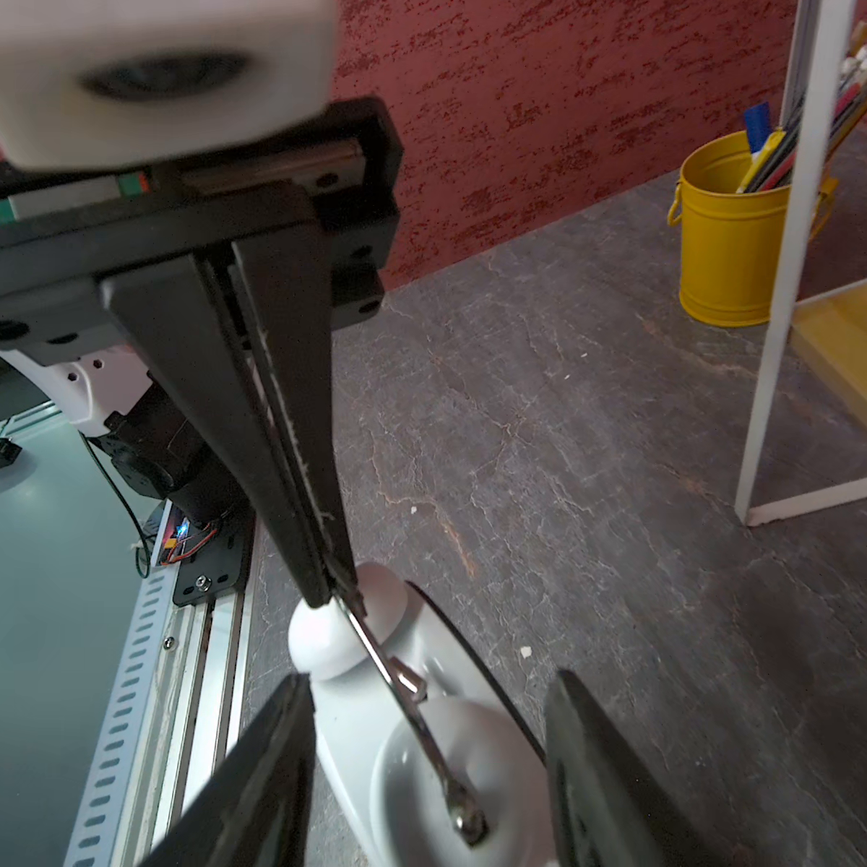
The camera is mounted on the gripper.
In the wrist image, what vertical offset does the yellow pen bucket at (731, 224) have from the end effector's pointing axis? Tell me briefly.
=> You need 5.0 cm up.
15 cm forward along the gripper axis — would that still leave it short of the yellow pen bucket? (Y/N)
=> Y
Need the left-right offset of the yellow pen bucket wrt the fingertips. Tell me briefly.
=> Probably 22.8 cm to the right.
